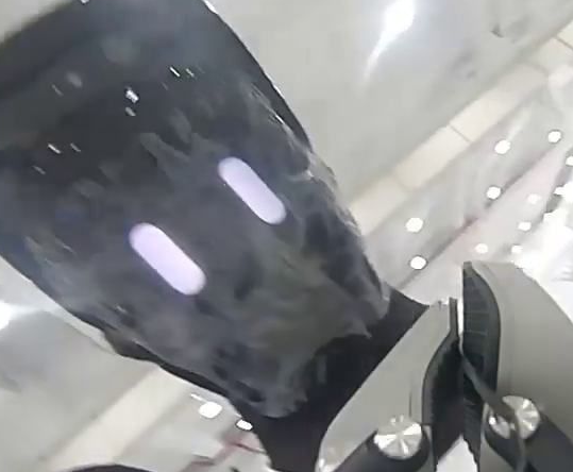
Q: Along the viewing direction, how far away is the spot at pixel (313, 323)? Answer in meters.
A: 0.270 meters
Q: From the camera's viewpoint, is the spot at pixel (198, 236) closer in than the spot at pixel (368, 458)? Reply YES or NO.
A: NO
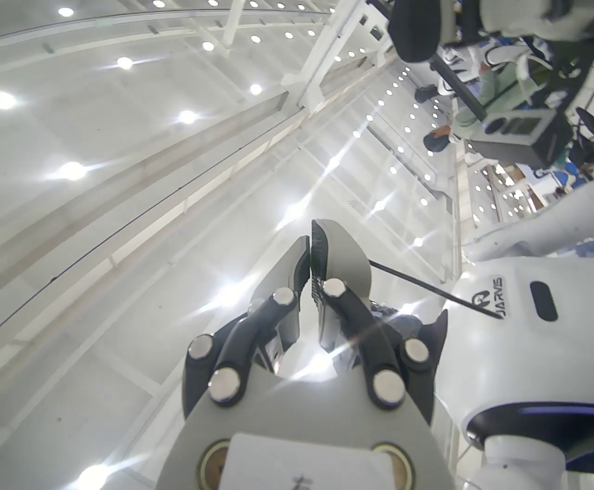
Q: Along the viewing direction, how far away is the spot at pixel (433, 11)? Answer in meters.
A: 0.158 meters
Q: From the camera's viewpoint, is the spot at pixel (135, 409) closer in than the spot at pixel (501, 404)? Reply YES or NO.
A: NO
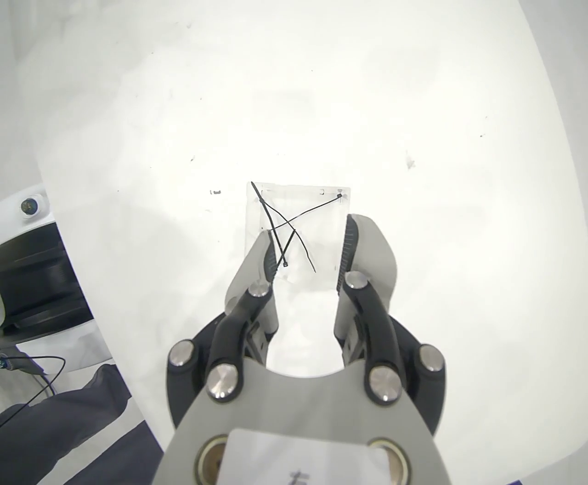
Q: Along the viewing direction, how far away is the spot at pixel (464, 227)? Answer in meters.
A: 0.226 meters
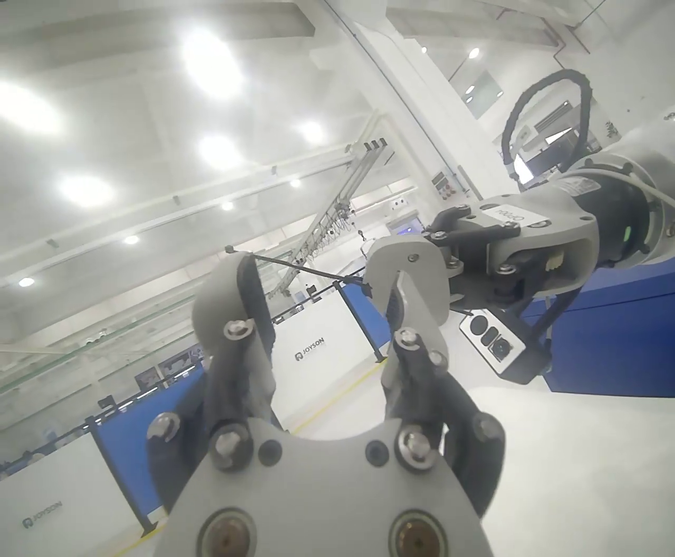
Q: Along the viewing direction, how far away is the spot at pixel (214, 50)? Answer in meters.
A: 3.620 meters
